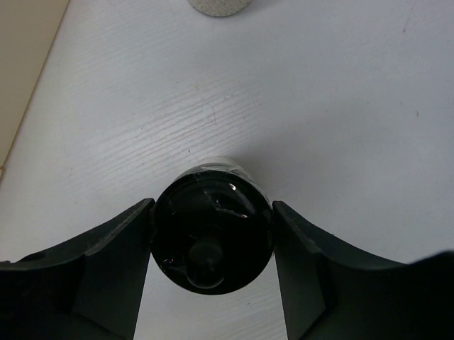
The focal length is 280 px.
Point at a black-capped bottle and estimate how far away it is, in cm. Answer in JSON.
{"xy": [213, 229], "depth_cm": 11.7}
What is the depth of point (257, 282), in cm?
24.5
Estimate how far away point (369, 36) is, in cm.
22.2
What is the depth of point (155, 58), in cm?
22.6
